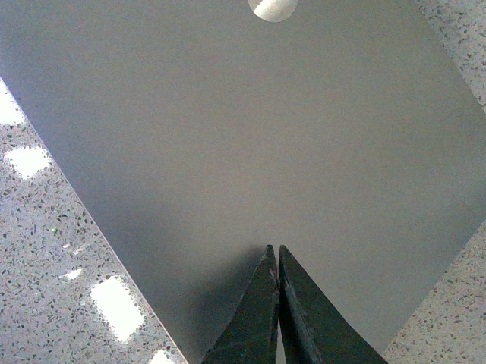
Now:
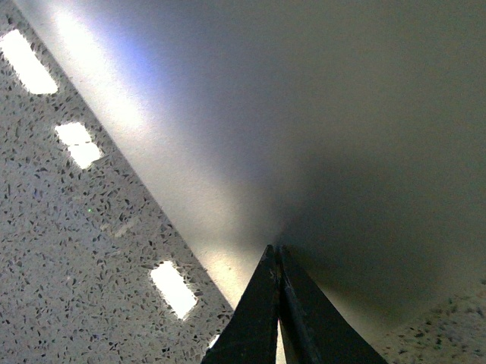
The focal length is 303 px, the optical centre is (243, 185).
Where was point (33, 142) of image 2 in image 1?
[58, 196]
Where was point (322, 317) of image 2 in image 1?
on the gripper
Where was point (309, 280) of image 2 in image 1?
on the gripper
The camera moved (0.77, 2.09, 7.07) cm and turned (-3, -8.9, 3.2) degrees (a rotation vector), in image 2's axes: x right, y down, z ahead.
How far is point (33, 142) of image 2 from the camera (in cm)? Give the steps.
Same point in image 1: (58, 196)
Lens distortion: small
Corrected for the turn = (58, 196) rotated by (3, 8.9, -3.2) degrees = (118, 188)
Disparity in x = 118 - 33 = 85 px
Pixels from centre = 118 - 243 = -125 px
Depth = (focal length × move right - pixels from centre × move ahead) / disparity = (303 × 0.77 - (-125) × 7.07) / 85 = (233.31 - (-883.75)) / 85 = 1117.06 / 85 = 13.1 cm
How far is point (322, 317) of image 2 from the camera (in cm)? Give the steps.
Same point in image 1: it moves with the camera, so can't triangulate
Depth ≈ 6.7 cm
